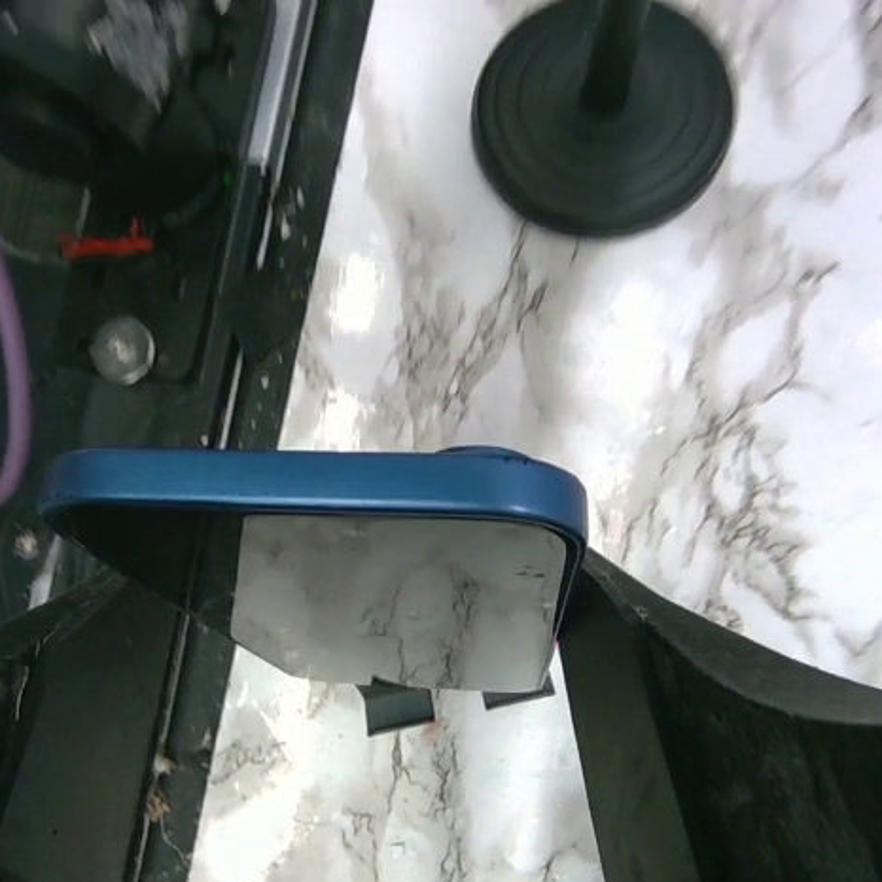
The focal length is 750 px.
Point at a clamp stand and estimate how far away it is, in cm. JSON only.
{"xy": [602, 112], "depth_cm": 31.2}
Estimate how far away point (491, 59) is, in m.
0.326
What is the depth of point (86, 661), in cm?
10.2
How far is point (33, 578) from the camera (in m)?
0.339
